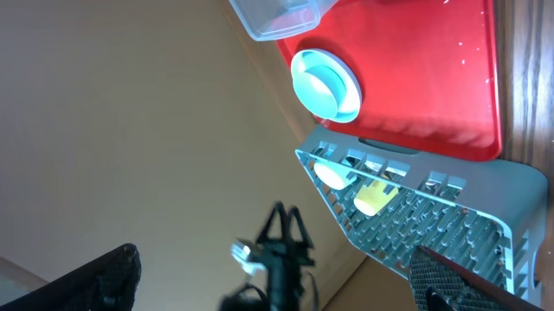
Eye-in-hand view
[request] Left/right offset of the red tray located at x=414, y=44 with respect to the end effector?
[reply] Right 19.8 cm.
[request] vertical gripper-frame offset to the red tray?
[reply] Up 4.9 cm.
[request] In this picture, how far from the camera is the red tray?
[reply] 40.0 cm.
